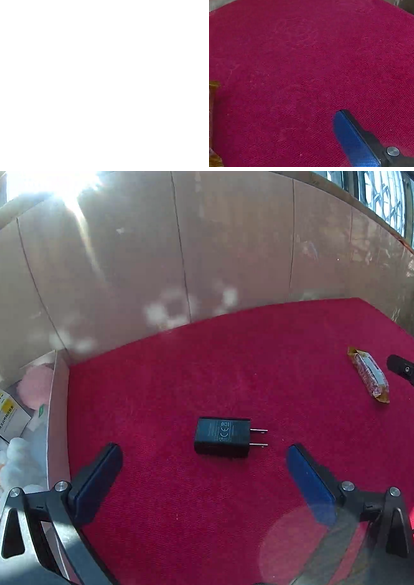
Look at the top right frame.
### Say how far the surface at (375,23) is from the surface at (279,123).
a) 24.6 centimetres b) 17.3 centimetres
b) 17.3 centimetres

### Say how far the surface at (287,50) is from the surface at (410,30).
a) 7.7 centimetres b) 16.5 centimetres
b) 16.5 centimetres

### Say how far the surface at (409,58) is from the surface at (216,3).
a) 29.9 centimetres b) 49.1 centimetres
a) 29.9 centimetres

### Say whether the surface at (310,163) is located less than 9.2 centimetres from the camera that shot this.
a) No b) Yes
a) No

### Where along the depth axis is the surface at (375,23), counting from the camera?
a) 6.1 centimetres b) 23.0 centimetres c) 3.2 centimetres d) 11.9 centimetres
b) 23.0 centimetres

